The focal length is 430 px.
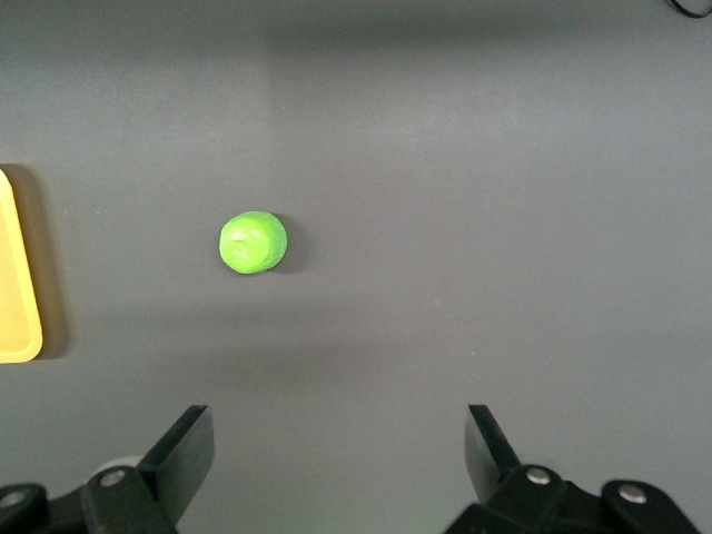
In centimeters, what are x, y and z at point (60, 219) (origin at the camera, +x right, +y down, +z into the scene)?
(-39.2, -6.4, 56.1)

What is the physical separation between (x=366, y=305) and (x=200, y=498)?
15.32 inches

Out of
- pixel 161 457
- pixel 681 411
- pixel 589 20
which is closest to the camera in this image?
pixel 161 457

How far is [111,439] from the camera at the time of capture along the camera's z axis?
621 mm

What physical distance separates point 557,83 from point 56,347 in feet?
2.441

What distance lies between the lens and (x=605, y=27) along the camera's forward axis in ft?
1.632

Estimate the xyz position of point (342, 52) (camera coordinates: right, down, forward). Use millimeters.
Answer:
(-20, -258, 512)

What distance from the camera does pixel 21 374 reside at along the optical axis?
1.985ft

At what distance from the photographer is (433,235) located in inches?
21.66

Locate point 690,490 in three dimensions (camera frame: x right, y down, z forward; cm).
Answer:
(47.1, 31.5, 60.8)

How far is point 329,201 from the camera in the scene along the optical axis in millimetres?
546

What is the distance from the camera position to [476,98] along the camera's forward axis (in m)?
0.517

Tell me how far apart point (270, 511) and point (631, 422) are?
0.532 metres

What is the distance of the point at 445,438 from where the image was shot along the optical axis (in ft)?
1.983

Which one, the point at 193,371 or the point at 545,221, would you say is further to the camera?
the point at 193,371

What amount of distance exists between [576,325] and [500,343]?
0.103 metres

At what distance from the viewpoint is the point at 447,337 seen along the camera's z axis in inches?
22.67

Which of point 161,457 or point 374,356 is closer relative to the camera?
point 161,457

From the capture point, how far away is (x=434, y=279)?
56.1cm

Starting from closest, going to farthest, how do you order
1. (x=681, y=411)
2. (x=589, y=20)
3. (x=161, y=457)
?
(x=161, y=457), (x=589, y=20), (x=681, y=411)

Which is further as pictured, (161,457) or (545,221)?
(545,221)

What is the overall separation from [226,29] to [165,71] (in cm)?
9.1

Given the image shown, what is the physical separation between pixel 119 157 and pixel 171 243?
12.5 centimetres
